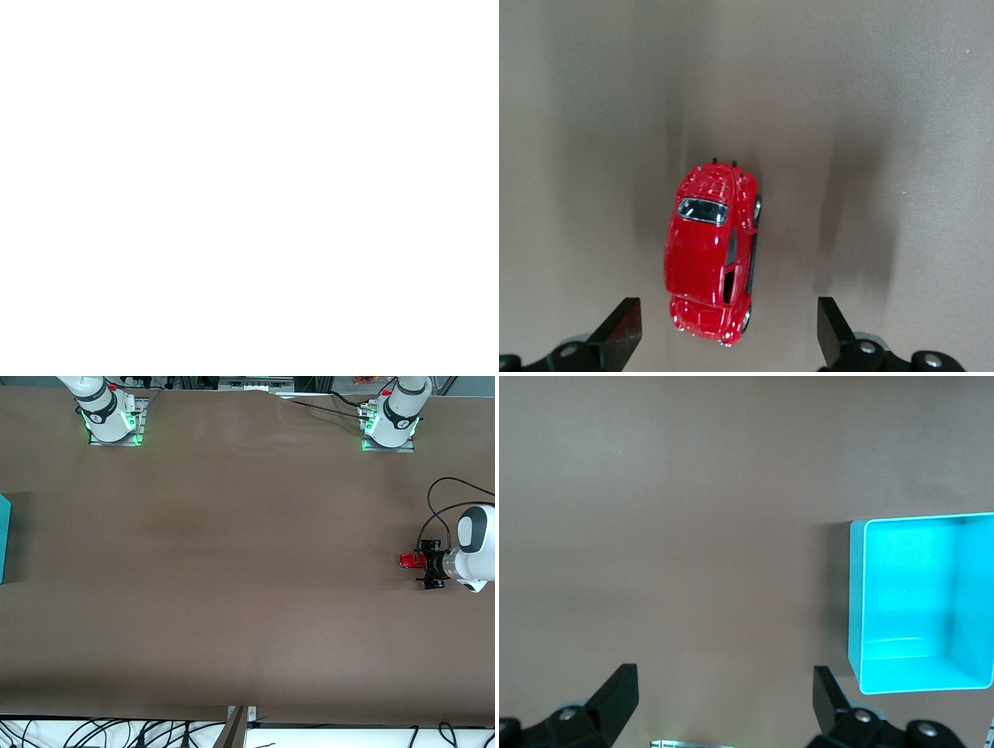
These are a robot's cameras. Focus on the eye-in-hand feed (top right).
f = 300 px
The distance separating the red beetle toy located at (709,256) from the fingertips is 1.7 in.
